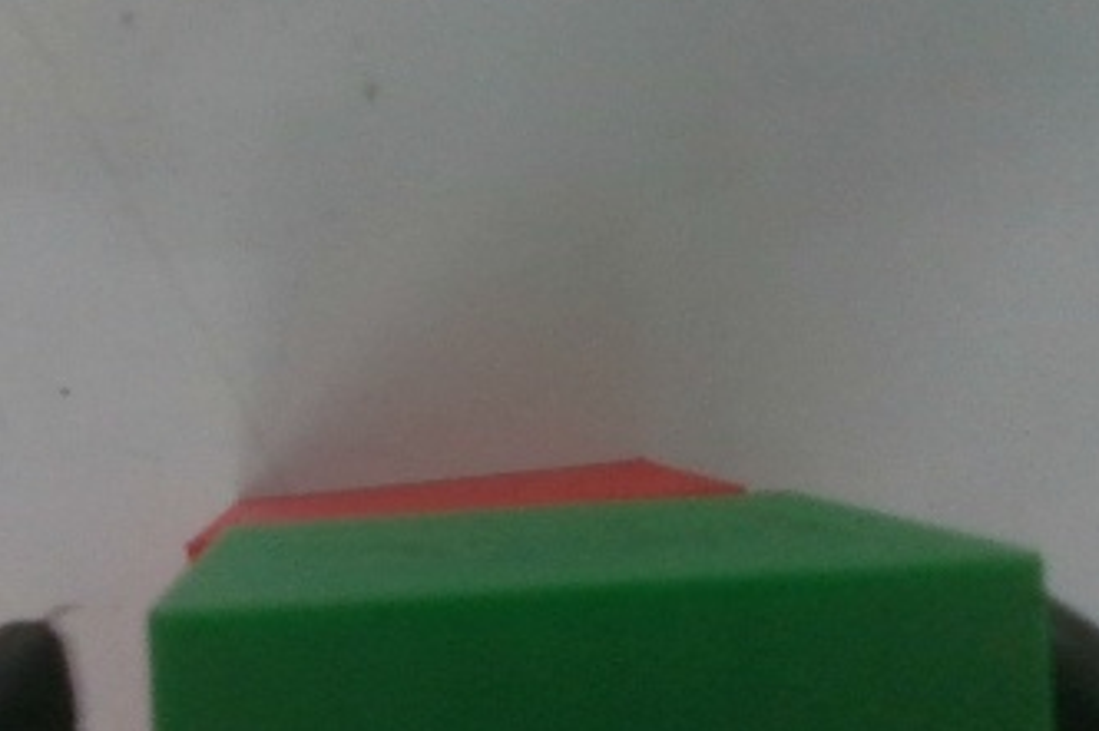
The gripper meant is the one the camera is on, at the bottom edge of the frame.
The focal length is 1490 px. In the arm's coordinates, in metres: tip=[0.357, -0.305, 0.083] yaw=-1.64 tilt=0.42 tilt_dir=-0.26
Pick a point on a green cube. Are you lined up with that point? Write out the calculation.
Green cube: at (590, 716)
Spot straight below the gripper: (536, 701)
Error right in the picture ≈ 0.000 m
Error up in the picture ≈ 0.006 m
Picture right, in the arm's axes = (cos(yaw), sin(yaw)) = (cos(-1.64), sin(-1.64)) = (-0.069, -0.998)
Picture up, in the arm's axes = (-sin(yaw), cos(yaw)) = (0.998, -0.069)
Move = error right × picture right + error up × picture up = 0.000 × (-0.069, -0.998) + 0.006 × (0.998, -0.069) = (0.006, 0.000) m
Goal = tip + move = (0.357, -0.305) + (0.006, 0.000) = (0.363, -0.305) m
Length of the move = √(0.006² + 0.000²) = 0.006 m
Lined up (within 0.02 m)? 0.006 < 0.02, so yes
